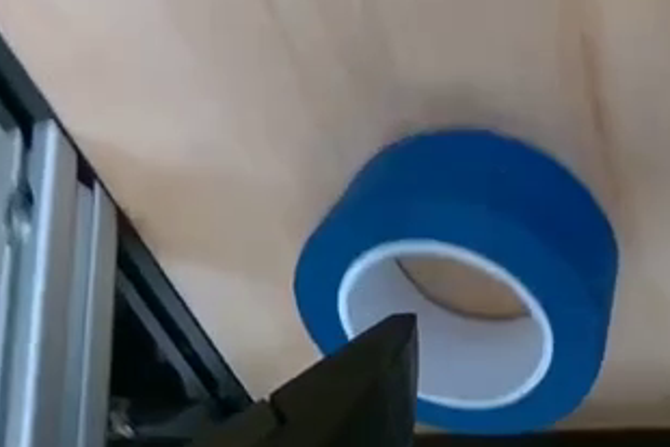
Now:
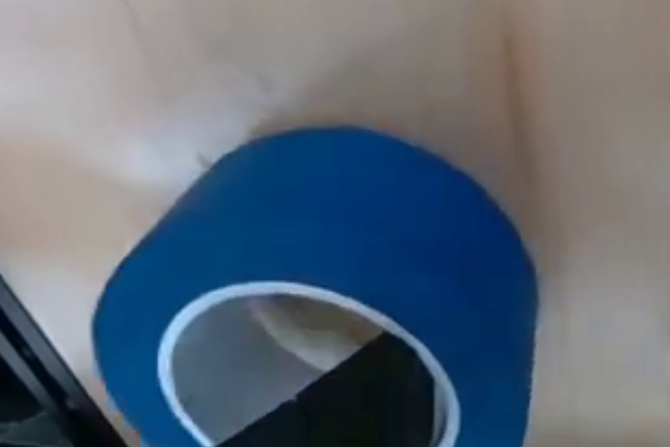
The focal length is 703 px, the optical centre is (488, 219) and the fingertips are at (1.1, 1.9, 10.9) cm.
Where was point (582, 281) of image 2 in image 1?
[652, 237]
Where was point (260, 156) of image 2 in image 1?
[401, 154]
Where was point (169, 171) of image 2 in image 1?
[320, 180]
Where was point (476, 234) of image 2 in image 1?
[565, 204]
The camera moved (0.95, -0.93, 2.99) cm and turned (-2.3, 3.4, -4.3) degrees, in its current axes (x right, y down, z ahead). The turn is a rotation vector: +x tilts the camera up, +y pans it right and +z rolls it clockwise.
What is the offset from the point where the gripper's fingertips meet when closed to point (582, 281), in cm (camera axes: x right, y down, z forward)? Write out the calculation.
Match in image 1: (652, 237)
Lens distortion: small
Without the rotation = (652, 237) rotated by (2.3, -3.4, 4.3) degrees = (608, 219)
Shift in y = 219 − 281 = -62 px
Pixels from centre = 219 − 219 = 0 px
Depth = (focal length × move down − pixels from centre × move ahead) / shift = (703 × (-0.93) − 0 × 2.99) / (-62) = (-653.79 − 0) / (-62) = -653.79 / (-62) = 10.5 cm
Right of the camera = (x − centre x) × depth / focal length = (582 − 488) × 10.5 / 703 = 1.4 cm
Down from the camera = (y − centre y) × depth / focal length = (281 − 219) × 10.5 / 703 = 0.9 cm
Offset = (right, down, depth) − fingertips = (1.4, 0.9, 10.5) − (1.1, 1.9, 10.9) = (0.3, -1.0, -0.4) cm
Between the fingers? maybe
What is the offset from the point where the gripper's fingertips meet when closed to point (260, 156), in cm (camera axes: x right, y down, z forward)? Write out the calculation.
Match in image 1: (401, 154)
Lens distortion: small
Without the rotation = (401, 154) rotated by (2.3, -3.4, 4.3) degrees = (364, 117)
Shift in x = 364 − 260 = 104 px
Pixels from centre = 364 − 488 = -124 px
Depth = (focal length × move right − pixels from centre × move ahead) / shift = (703 × 0.95 − (-124) × 2.99) / 104 = (667.85 − (-370.76)) / 104 = 1038.61 / 104 = 10.0 cm
Right of the camera = (x − centre x) × depth / focal length = (260 − 488) × 10.0 / 703 = -3.2 cm
Down from the camera = (y − centre y) × depth / focal length = (156 − 219) × 10.0 / 703 = -0.9 cm
Offset = (right, down, depth) − fingertips = (-3.2, -0.9, 10.0) − (1.1, 1.9, 10.9) = (-4.3, -2.8, -0.9) cm
Between the fingers? no
